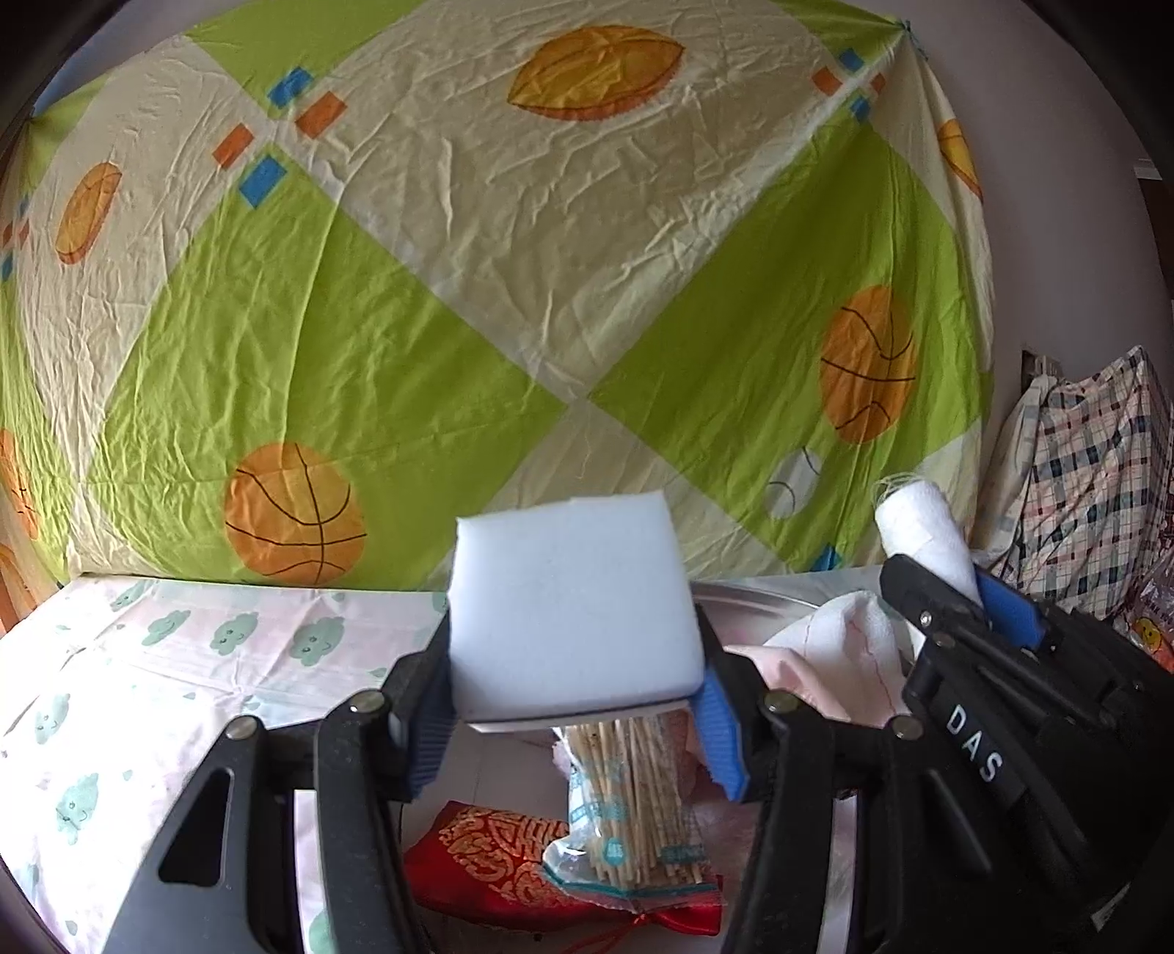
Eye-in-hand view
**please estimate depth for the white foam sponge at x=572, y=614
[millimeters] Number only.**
99

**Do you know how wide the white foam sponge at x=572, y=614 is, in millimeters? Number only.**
57

